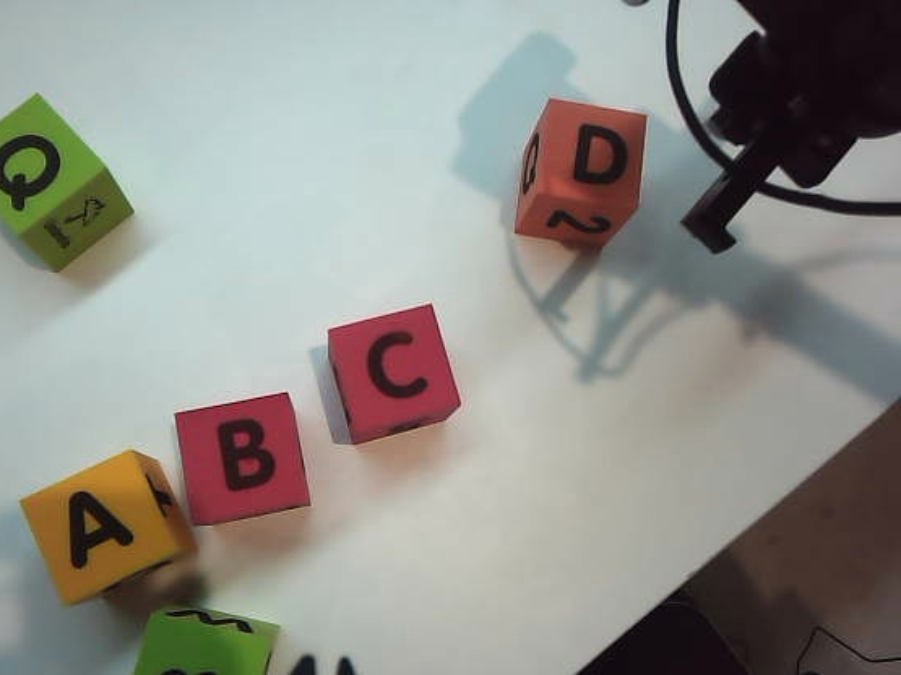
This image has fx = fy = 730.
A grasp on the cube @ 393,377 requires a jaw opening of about 2 inches.
